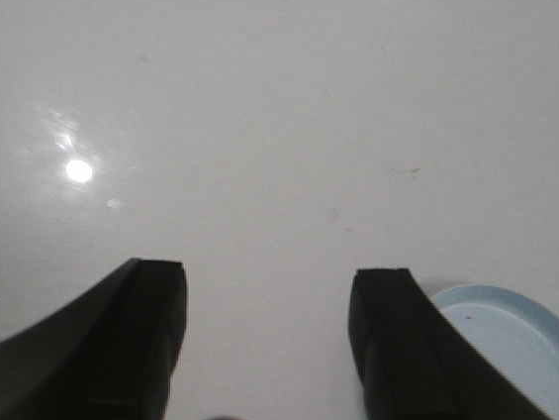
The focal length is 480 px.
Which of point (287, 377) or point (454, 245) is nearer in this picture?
point (287, 377)

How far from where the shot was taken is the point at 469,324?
0.403 meters

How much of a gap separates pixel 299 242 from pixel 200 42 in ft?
0.664

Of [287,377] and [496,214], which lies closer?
[287,377]

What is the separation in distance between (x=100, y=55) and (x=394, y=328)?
1.282 ft

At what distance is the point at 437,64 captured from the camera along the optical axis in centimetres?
48.6

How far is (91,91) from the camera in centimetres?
39.6

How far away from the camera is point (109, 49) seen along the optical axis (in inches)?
16.21

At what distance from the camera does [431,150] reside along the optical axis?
45.1 cm

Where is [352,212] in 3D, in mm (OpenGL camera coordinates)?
(62, -2, -412)

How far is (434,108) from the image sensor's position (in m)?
0.467

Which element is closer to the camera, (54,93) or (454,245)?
(54,93)

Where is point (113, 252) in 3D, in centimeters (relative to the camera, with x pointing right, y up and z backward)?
(-12.2, -3.1, -36.0)

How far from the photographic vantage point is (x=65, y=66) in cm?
39.8

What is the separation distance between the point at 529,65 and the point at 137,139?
1.352 feet

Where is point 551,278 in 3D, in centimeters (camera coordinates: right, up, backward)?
(23.9, -6.0, -43.4)

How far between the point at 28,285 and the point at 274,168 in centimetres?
20.3

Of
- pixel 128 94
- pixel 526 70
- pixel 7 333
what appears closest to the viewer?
pixel 7 333

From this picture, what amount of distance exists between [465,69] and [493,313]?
0.243m

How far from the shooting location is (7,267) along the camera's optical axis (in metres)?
0.342

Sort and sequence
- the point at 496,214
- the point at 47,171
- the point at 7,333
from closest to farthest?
the point at 7,333
the point at 47,171
the point at 496,214

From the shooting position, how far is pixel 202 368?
1.141 ft

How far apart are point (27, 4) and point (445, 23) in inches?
15.84
